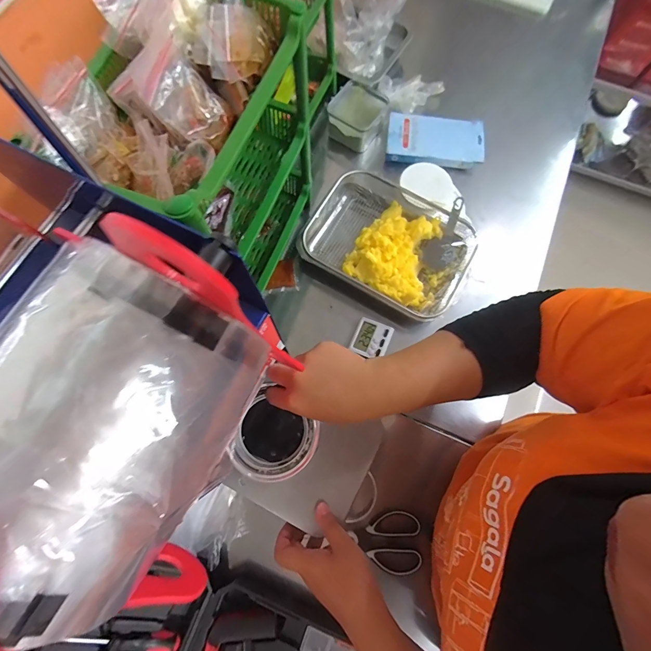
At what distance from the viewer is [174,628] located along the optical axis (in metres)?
0.455

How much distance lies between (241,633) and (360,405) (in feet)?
1.351

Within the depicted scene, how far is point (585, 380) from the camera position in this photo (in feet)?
0.947

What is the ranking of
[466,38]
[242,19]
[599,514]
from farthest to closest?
[466,38] → [242,19] → [599,514]

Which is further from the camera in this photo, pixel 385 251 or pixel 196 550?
pixel 385 251

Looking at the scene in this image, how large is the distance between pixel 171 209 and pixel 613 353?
0.392 metres

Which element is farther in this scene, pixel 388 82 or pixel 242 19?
pixel 388 82

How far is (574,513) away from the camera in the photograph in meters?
0.215

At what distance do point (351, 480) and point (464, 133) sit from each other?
719mm

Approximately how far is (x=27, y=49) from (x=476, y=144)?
73.0cm

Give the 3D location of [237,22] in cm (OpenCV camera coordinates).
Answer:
(-9.6, -33.2, 35.7)

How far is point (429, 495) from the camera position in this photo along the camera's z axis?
591 mm

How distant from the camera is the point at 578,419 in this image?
11.08 inches

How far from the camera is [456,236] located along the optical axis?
62.5 cm

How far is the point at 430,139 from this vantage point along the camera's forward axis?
68.3cm

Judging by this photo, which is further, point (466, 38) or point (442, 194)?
point (466, 38)

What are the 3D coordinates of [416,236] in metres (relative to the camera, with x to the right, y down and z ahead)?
(0.170, -0.165, 0.609)

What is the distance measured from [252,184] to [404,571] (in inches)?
25.54

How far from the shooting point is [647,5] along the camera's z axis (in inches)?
38.03

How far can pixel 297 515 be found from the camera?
0.417 meters

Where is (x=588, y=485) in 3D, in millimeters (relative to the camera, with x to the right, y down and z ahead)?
(180, 110, 223)

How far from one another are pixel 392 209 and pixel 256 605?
2.268ft

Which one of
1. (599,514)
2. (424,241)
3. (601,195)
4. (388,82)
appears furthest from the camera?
(601,195)
